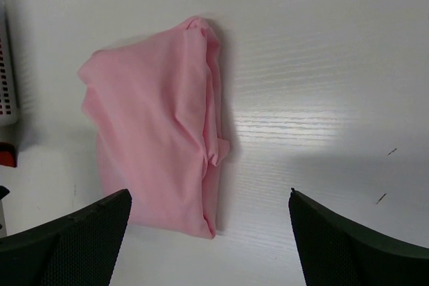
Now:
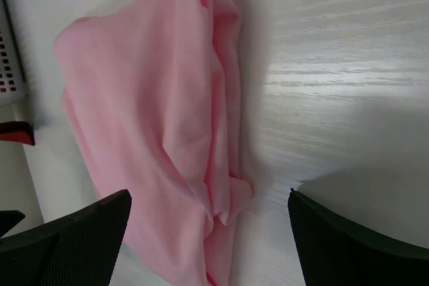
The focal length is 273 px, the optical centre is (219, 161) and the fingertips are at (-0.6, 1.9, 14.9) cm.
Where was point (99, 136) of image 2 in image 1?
[126, 118]
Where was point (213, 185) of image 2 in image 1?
[207, 138]
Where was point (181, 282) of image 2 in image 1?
[184, 218]
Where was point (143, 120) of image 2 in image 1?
[163, 100]
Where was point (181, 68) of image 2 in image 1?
[190, 68]
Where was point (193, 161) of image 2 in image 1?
[196, 123]
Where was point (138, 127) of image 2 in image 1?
[160, 104]
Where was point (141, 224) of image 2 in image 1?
[156, 170]
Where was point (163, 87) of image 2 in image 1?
[176, 81]
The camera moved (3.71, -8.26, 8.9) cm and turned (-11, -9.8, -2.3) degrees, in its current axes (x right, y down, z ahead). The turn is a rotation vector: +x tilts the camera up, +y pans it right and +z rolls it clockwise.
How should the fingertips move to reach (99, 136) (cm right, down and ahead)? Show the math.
Match in image 1: (126, 118)
Lens distortion: small
With the camera's turn undone = (126, 118) rotated by (11, 9.8, 2.3) degrees = (175, 62)
Shift in x = 175 - 99 = 76 px
Pixels from centre = 175 - 219 = -44 px
Depth = (focal length * move right - pixels from centre * move ahead) / shift = (273 * 3.71 - (-44) * 8.9) / 76 = (1012.83 - (-391.6)) / 76 = 1404.43 / 76 = 18.5 cm
Right of the camera = (x - centre x) * depth / focal length = (99 - 219) * 18.5 / 273 = -8.1 cm
Down from the camera = (y - centre y) * depth / focal length = (136 - 161) * 18.5 / 273 = -1.7 cm
Offset = (right, down, depth) - fingertips = (-8.1, -1.7, 18.5) - (-0.6, 1.9, 14.9) = (-7.5, -3.6, 3.6) cm
If I closed now, would that point be between the fingertips? no
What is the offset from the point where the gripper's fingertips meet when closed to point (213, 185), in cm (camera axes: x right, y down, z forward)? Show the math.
Match in image 1: (207, 138)
Lens distortion: small
With the camera's turn undone = (207, 138) rotated by (11, 9.8, 2.3) degrees = (257, 84)
Shift in y = 84 - 185 = -101 px
Pixels from centre = 84 - 161 = -77 px
Depth = (focal length * move down - pixels from centre * move ahead) / shift = (273 * (-8.26) - (-77) * 8.9) / (-101) = (-2254.98 - (-685.3)) / (-101) = -1569.68 / (-101) = 15.5 cm
Right of the camera = (x - centre x) * depth / focal length = (213 - 219) * 15.5 / 273 = -0.3 cm
Down from the camera = (y - centre y) * depth / focal length = (185 - 161) * 15.5 / 273 = 1.4 cm
Offset = (right, down, depth) - fingertips = (-0.3, 1.4, 15.5) - (-0.6, 1.9, 14.9) = (0.3, -0.5, 0.6) cm
If I closed now, would that point be between the fingertips? maybe
